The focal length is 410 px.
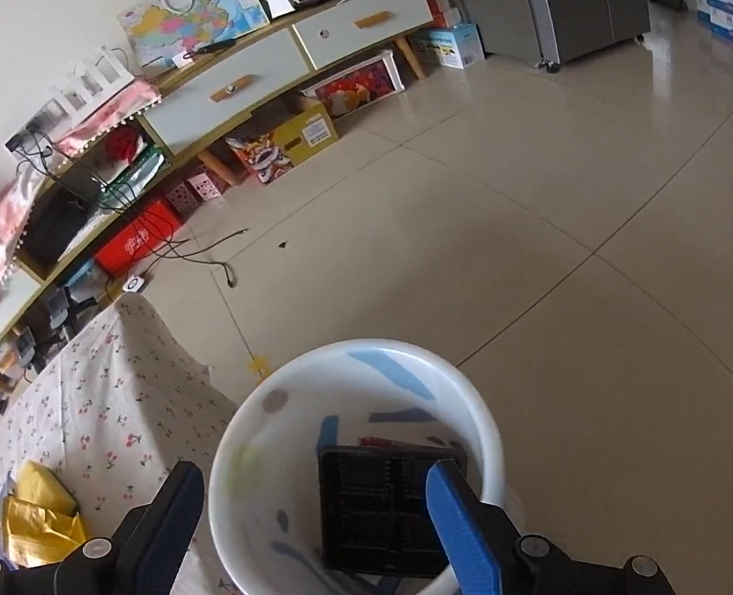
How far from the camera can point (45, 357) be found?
3.194ft

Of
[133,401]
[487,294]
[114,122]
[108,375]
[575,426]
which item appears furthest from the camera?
[114,122]

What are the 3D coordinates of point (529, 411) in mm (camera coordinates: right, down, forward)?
(227, 147, 511)

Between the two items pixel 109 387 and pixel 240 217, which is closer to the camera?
pixel 109 387

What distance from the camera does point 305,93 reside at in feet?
3.787

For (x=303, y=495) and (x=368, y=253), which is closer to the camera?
(x=303, y=495)

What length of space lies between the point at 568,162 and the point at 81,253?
135.3 cm

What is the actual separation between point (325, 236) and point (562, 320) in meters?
0.521

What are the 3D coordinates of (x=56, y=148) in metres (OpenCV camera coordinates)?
(-0.822, -0.460, 0.828)

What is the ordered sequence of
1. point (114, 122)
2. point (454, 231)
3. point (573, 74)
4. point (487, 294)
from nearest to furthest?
point (487, 294) < point (454, 231) < point (114, 122) < point (573, 74)

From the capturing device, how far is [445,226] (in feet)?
2.581

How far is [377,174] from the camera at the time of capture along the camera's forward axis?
3.211 feet

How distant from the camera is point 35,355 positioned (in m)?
0.917

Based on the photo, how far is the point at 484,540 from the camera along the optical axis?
74 mm

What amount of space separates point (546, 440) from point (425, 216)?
19.85 inches

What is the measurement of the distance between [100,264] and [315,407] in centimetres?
112.1

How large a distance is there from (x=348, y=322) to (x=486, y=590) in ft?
2.123

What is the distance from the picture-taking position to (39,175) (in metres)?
0.812

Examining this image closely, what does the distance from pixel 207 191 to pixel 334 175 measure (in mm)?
436

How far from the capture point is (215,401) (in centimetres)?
41.2

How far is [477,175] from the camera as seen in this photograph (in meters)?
0.863

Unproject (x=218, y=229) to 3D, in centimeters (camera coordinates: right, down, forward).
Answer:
(-40.2, -19.9, 106.8)
